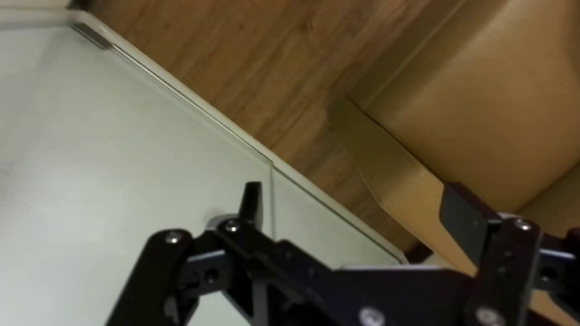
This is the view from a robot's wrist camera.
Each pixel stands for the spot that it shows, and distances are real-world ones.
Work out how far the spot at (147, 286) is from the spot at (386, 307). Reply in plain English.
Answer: 6.1 centimeters
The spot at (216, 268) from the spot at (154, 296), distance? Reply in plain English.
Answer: Approximately 3.1 centimeters.
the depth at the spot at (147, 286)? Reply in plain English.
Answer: Around 8.7 centimeters.
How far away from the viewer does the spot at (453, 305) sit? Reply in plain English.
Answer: It's about 8.3 centimeters away.
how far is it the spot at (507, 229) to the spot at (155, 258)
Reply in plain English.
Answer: roughly 11.9 centimeters
